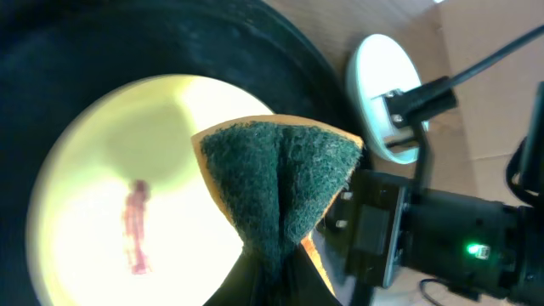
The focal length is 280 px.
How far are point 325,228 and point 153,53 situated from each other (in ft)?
0.586

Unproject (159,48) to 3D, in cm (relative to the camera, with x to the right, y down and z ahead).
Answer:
(-8.3, -7.6, 19.7)

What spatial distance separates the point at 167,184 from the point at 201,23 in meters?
0.133

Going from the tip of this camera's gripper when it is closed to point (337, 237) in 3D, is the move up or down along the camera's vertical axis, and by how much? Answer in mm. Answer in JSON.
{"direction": "down", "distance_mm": 25}

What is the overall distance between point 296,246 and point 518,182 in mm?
149

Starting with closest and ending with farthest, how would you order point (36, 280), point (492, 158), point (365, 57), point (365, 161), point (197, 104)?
1. point (36, 280)
2. point (197, 104)
3. point (365, 161)
4. point (365, 57)
5. point (492, 158)

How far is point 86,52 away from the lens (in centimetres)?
16.7

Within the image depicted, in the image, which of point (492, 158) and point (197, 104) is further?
point (492, 158)

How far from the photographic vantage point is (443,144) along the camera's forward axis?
540 millimetres

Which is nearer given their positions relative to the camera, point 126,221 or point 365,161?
point 126,221

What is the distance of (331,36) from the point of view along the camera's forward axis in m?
0.353

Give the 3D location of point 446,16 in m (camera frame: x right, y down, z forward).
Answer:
(0.442, -0.351, 0.699)

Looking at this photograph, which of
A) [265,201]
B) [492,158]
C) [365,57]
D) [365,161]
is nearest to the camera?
[265,201]

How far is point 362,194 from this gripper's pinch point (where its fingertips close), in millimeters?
103

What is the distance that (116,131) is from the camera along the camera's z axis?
17.2 cm

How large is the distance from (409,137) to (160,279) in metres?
0.189

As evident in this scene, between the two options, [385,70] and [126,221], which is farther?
[385,70]

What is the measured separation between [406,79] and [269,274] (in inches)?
16.88

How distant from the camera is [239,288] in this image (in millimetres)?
61

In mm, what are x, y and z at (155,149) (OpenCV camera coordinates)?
(-80, -3, 185)

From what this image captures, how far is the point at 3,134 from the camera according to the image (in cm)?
13.8

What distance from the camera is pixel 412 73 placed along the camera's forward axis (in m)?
0.429

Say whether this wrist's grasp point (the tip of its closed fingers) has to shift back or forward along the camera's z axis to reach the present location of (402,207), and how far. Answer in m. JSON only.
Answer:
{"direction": "forward", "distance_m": 0.070}

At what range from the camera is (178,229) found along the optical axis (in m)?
0.186

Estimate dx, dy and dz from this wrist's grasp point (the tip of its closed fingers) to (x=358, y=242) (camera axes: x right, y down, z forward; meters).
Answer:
(0.054, 0.022, 0.077)

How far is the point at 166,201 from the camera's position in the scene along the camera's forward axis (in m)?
0.184

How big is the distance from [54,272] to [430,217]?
0.687 ft
